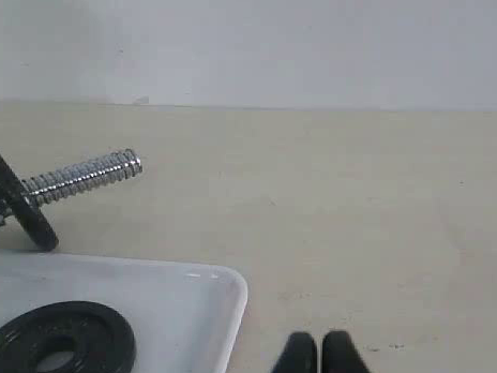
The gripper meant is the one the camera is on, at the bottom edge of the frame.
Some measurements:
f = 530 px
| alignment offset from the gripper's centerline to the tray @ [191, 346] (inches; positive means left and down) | (3.3, 4.5) |
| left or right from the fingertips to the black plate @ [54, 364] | left |
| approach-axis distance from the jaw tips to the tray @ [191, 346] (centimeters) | 18.5 |
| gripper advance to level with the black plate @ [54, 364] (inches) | 6.8 |
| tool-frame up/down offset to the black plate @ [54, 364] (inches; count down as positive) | 4.7 |
